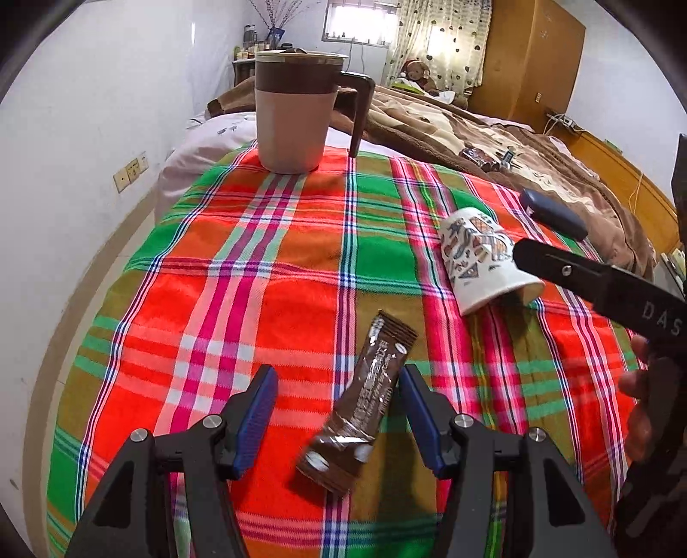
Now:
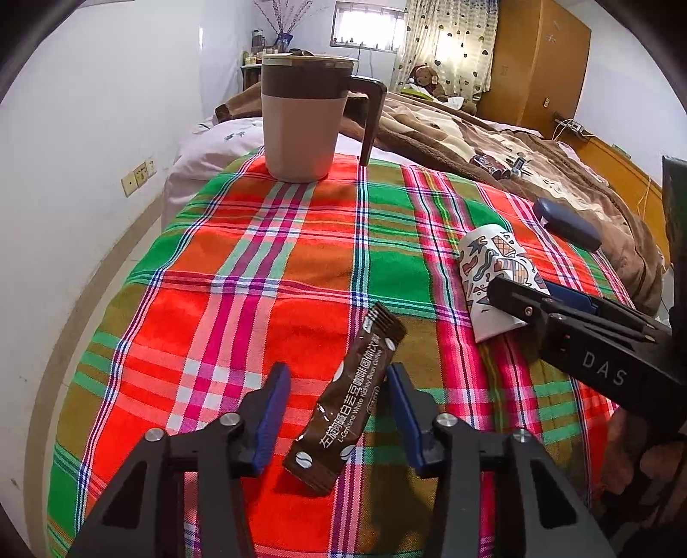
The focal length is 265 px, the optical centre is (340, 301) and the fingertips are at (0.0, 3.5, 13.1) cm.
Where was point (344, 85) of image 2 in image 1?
[334, 81]
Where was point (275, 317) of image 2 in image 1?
[269, 295]
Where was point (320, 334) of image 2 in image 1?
[311, 310]
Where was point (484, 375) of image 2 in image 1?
[468, 349]
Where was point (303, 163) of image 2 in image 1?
[295, 156]
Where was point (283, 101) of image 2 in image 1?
[275, 97]
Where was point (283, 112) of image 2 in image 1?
[275, 107]
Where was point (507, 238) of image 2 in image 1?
[484, 219]
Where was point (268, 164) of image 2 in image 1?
[260, 157]
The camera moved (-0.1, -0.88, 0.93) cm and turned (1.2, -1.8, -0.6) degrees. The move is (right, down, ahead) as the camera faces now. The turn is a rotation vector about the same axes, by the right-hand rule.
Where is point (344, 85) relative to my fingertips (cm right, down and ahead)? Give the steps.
Same point in image 1: (334, 81)
Lens distortion: too large to triangulate
Estimated depth ≈ 16.9 cm
Right of the camera ≈ 0.3 cm
Down from the camera ≈ -18.3 cm
From the fingertips = (right, down, depth) - fingertips = (0.3, -18.3, 16.9) - (0.0, 3.5, 13.1) = (0.3, -21.8, 3.8) cm
Between the fingers? no
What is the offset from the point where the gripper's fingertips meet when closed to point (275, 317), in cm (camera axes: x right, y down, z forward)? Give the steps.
Same point in image 1: (269, 295)
Lens distortion: small
Without the rotation = (269, 295) rotated by (-1.2, 1.8, 0.6) degrees = (278, 300)
Disparity in y = 300 - 317 = -17 px
Pixels from centre = 300 - 301 = -1 px
Depth = (focal length · move down - pixels from centre · move ahead) / disparity = (265 · (-0.88) - (-1) · 0.93) / (-17) = (-233.2 - (-0.93)) / (-17) = -232.27 / (-17) = 13.7 cm
Right of the camera = (x - centre x) · depth / focal length = (275 - 340) · 13.7 / 265 = -3.4 cm
Down from the camera = (y - centre y) · depth / focal length = (317 - 301) · 13.7 / 265 = 0.8 cm
From the fingertips = (right, down, depth) - fingertips = (-3.4, 0.8, 13.7) - (0.0, 3.5, 13.1) = (-3.4, -2.7, 0.6) cm
Between the fingers? no
